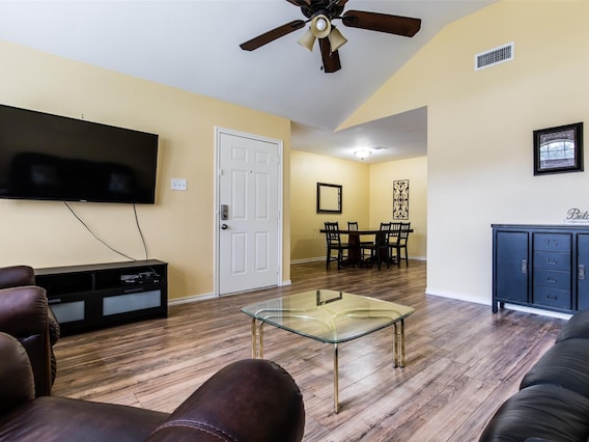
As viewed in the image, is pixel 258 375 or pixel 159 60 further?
pixel 159 60

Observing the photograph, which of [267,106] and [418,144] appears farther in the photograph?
[418,144]

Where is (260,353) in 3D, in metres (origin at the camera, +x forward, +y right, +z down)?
(2.18, -0.23, 0.92)

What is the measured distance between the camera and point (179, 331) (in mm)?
2822

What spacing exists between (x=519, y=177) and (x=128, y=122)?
4219 mm

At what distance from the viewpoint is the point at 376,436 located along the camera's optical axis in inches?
54.7

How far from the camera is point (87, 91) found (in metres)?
3.16

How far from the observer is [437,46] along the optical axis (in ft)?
12.8

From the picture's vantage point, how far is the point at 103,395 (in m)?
1.79

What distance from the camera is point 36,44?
287 cm

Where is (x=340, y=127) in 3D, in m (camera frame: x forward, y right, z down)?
(5.23, 0.78, -1.58)

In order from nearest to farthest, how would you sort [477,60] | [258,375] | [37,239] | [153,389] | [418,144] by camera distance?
[258,375], [153,389], [37,239], [477,60], [418,144]

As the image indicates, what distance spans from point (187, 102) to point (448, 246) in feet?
12.0

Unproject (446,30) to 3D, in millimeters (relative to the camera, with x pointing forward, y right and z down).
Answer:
(3813, 1898, -2372)

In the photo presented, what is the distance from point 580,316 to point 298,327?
1480mm

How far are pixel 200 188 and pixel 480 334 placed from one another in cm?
335

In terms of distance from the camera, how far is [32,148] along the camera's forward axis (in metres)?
2.75

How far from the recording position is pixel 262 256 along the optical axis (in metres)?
4.52

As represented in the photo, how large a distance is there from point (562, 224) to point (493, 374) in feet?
6.18

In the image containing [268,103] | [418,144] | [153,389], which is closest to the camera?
[153,389]

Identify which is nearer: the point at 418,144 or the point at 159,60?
the point at 159,60

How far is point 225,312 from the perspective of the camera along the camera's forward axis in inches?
132

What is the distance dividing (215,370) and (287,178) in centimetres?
322
